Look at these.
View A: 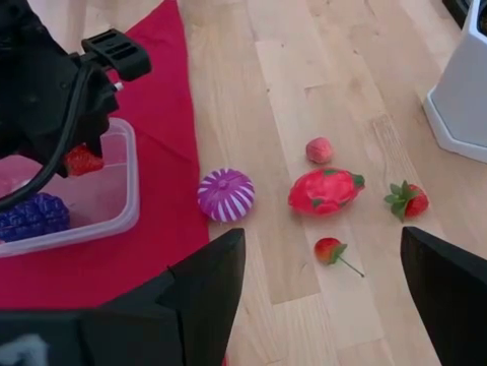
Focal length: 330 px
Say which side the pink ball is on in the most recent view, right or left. right
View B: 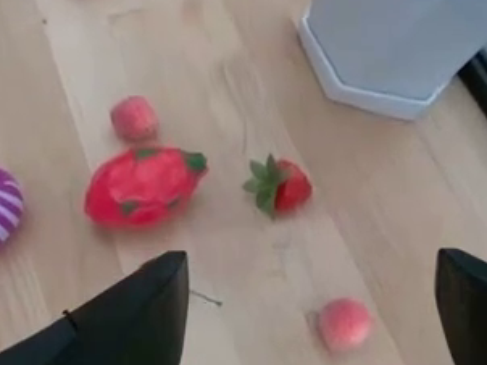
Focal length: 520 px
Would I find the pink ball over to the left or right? right
